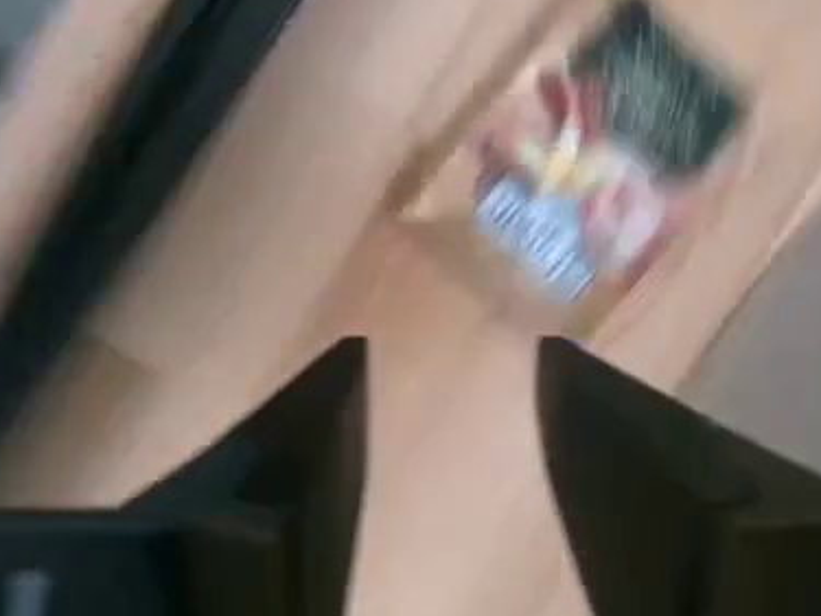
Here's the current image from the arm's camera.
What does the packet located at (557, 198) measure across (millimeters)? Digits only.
76
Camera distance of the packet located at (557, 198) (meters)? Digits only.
0.17
